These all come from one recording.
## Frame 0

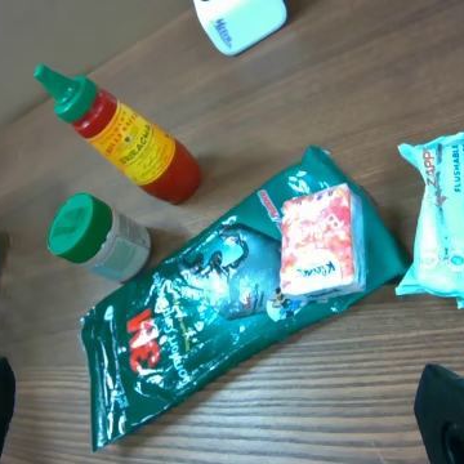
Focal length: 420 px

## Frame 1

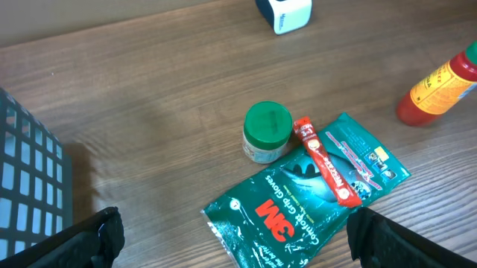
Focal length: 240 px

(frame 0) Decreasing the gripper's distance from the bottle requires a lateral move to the left.
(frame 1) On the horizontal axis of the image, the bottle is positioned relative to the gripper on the right.
